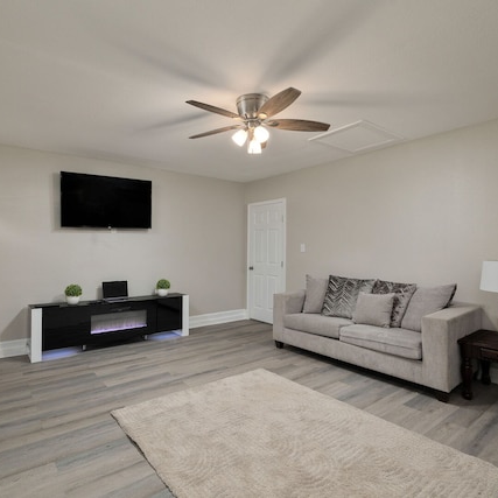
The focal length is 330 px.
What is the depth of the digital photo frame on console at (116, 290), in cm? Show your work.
Opposite edges: (101, 290), (128, 289)
True size: about 36.7 cm
Apparent size = sqrt((128 - 101)^2 + (290 - 289)^2) = 27 px
Depth = focal length * true size / apparent size = 330 * 36.7 / 27 = 448.6 cm
